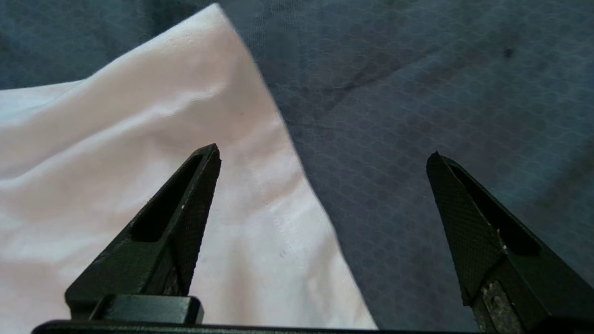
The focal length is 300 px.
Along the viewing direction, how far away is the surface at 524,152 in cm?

Maybe 15.9 centimetres.

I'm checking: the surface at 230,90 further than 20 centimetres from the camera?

No

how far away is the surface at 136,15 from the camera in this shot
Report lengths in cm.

I'd estimate 17.7 centimetres.

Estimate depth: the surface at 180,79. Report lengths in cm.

I'd estimate 14.6 centimetres.

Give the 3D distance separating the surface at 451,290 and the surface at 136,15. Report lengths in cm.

Looks like 23.9 centimetres.

